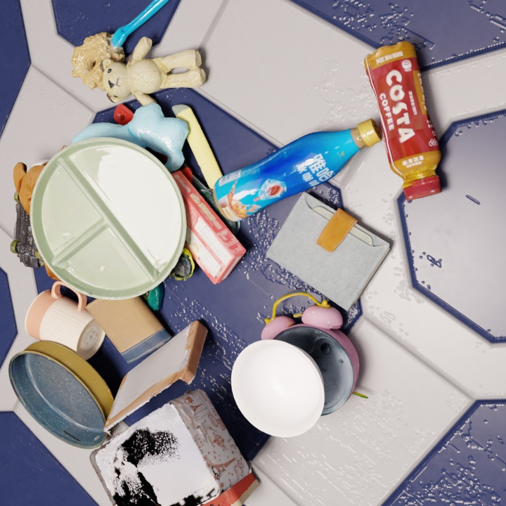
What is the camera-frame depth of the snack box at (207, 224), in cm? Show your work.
Edge pixels: (172, 173), (240, 259)
Actual size across the view ~ 15.4 cm
Apparent size = sqrt((240 - 172)**2 + (259 - 173)**2) = 110 px
Focal length ~ 640 px
Distance = focal length * actual size / apparent size = 640 * 15.4 / 110 = 89.6 cm
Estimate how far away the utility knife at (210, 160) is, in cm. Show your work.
Edge pixels: (187, 105), (233, 232)
Actual size across the view ~ 19.0 cm
Apparent size = sqrt((233 - 187)**2 + (232 - 105)**2) = 135 px
Distance = focal length * actual size / apparent size = 640 * 19.0 / 135 = 90.1 cm
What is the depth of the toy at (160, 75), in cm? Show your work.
Edge pixels: (101, 87), (201, 54)
Actual size across the view ~ 14.8 cm
Apparent size = sqrt((201 - 101)**2 + (87 - 54)**2) = 105 px
Distance = focal length * actual size / apparent size = 640 * 14.8 / 105 = 90.2 cm
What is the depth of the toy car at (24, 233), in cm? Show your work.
Edge pixels: (14, 193), (36, 269)
Actual size across the view ~ 13.1 cm
Apparent size = sqrt((36 - 14)**2 + (269 - 193)**2) = 79 px
Distance = focal length * actual size / apparent size = 640 * 13.1 / 79 = 106.1 cm
